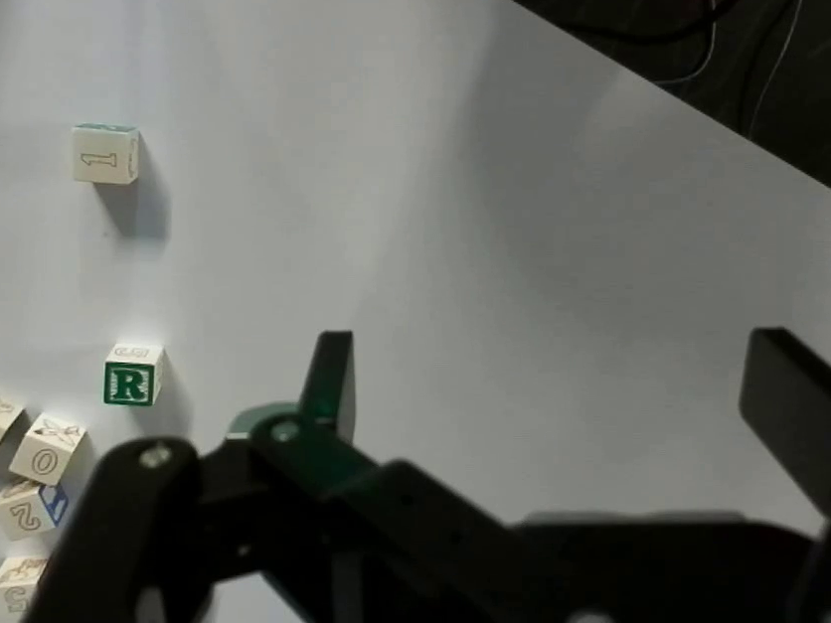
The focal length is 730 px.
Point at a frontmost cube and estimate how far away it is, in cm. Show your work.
Pixel: (134, 361)
Edge pixels: (131, 404), (136, 345)
Size in the image = √((136 − 131)² + (404 − 345)²) = 59 px
Actual size ≈ 3.8 cm
Depth = focal length × actual size / size in the image = 730 × 3.8 / 59 = 47.0 cm
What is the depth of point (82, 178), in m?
0.424
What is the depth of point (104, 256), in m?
0.470
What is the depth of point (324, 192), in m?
0.475
